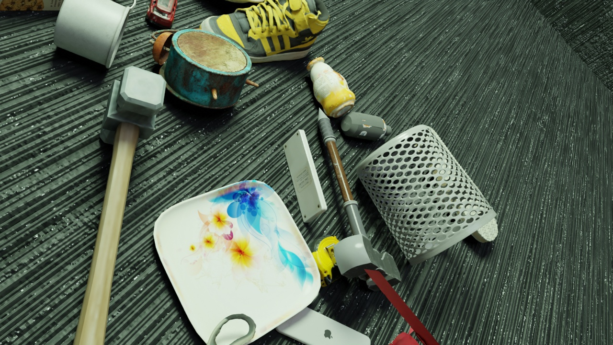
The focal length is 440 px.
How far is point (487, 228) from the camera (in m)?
0.86
